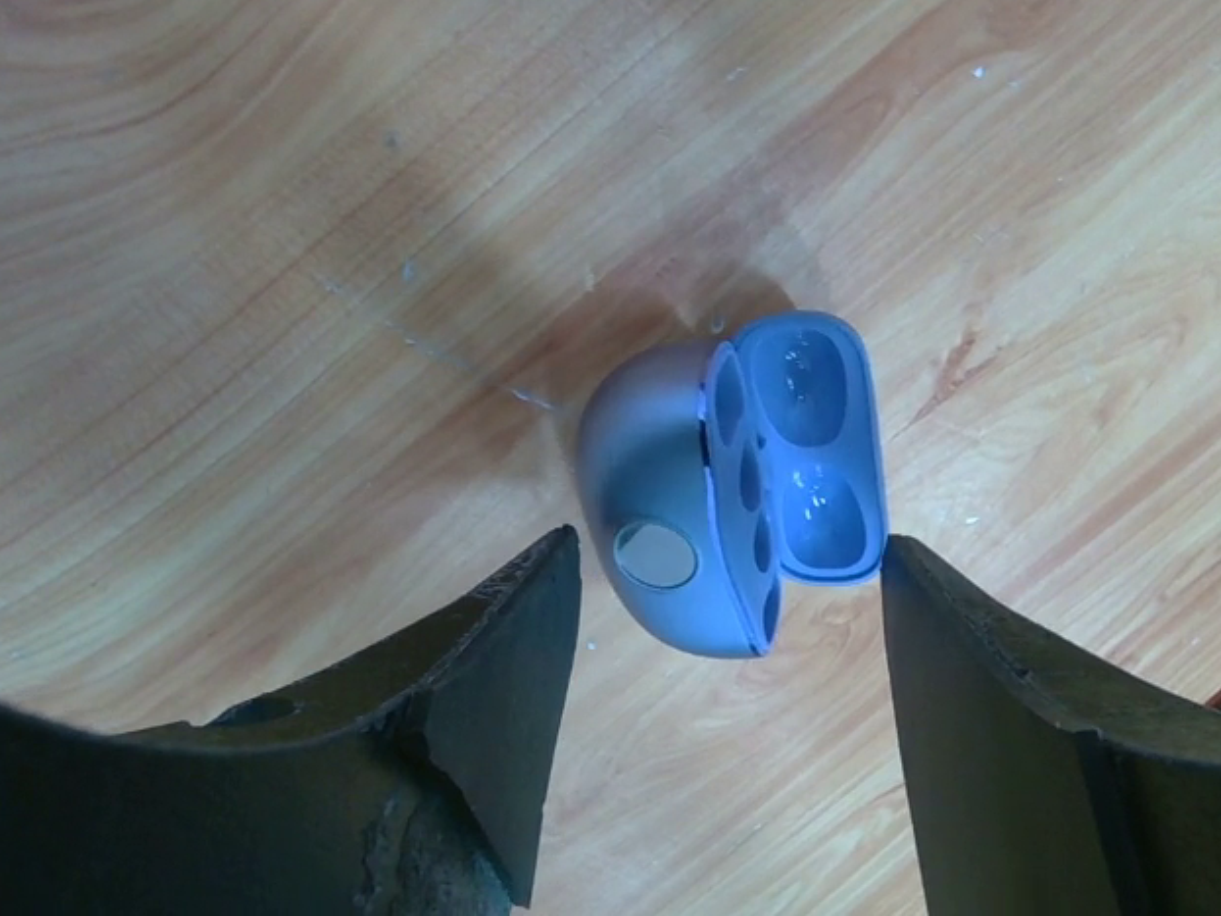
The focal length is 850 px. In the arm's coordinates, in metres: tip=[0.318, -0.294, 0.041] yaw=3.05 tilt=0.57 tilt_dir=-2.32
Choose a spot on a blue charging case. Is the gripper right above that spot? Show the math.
Blue charging case: at (732, 469)
Going straight down, the gripper lands at: (730, 552)
Gap right in the picture ≈ -0.002 m
Gap up in the picture ≈ 0.018 m
Picture right, in the arm's axes = (cos(yaw), sin(yaw)) = (cos(3.05), sin(3.05)) = (-0.996, 0.091)
Picture up, in the arm's axes = (-sin(yaw), cos(yaw)) = (-0.091, -0.996)
Move = gap right * picture right + gap up * picture up = -0.002 * (-0.996, 0.091) + 0.018 * (-0.091, -0.996) = (0.000, -0.018) m
Target = tip + move = (0.318, -0.294) + (0.000, -0.018) = (0.318, -0.312) m
Length of the move = sqrt(0.000^2 + (-0.018)^2) = 0.018 m
Lined up (within 0.02 m)? 0.018 < 0.02, so yes
